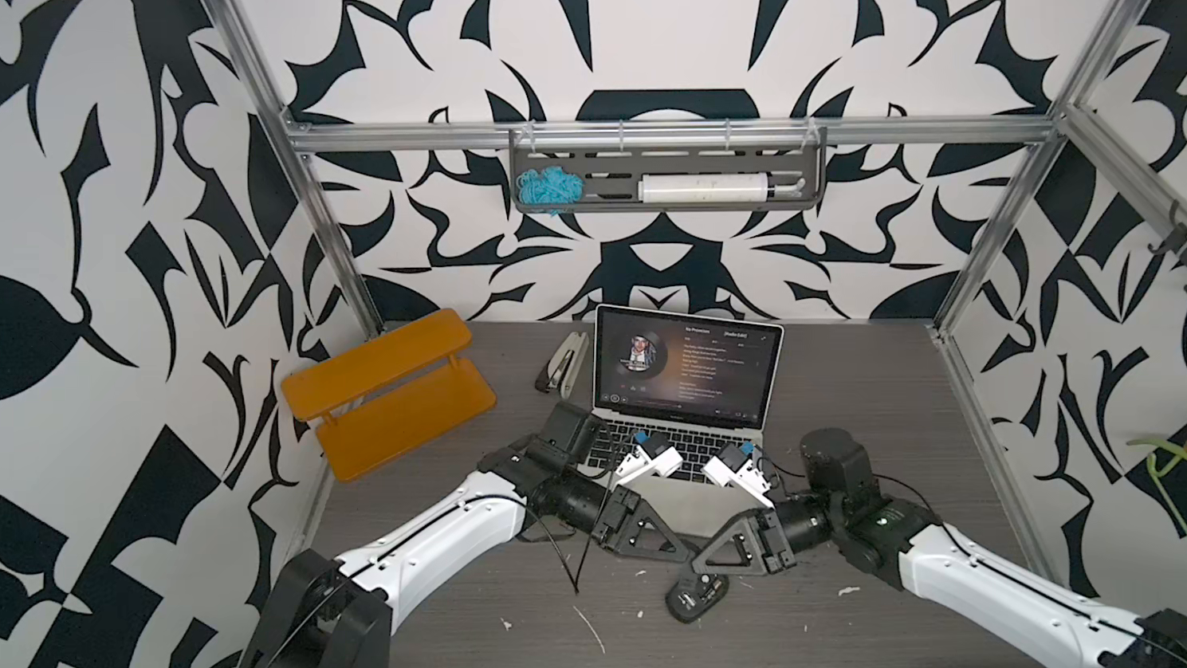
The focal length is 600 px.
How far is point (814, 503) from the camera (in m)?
0.671
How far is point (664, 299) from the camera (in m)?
1.220
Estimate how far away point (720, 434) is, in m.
1.042
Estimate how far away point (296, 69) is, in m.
0.878
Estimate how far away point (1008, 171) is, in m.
1.008
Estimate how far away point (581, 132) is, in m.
0.941
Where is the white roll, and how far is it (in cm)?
(706, 187), 90.8 cm
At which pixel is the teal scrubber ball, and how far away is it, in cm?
(554, 187), 92.0 cm
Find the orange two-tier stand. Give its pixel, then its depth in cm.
(377, 396), 109.1 cm
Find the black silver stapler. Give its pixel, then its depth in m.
(563, 372), 1.103 m
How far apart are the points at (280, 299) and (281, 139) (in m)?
0.244
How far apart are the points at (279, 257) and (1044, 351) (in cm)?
123.8
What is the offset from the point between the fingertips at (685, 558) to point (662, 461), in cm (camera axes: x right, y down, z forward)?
-2.4, -10.4, 2.7
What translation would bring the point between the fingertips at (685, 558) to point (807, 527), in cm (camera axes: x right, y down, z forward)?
13.2, -3.8, -1.5
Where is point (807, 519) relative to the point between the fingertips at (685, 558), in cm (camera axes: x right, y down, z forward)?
13.3, -4.6, -1.2
